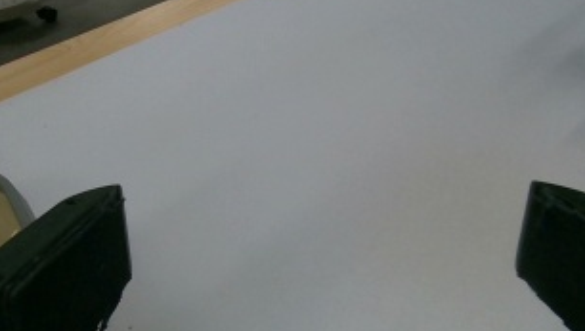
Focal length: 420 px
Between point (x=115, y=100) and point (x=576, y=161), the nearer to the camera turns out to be point (x=576, y=161).
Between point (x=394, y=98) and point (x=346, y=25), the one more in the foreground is point (x=394, y=98).
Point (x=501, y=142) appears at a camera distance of 34.4 cm.
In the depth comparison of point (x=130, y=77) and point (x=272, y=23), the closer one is point (x=130, y=77).
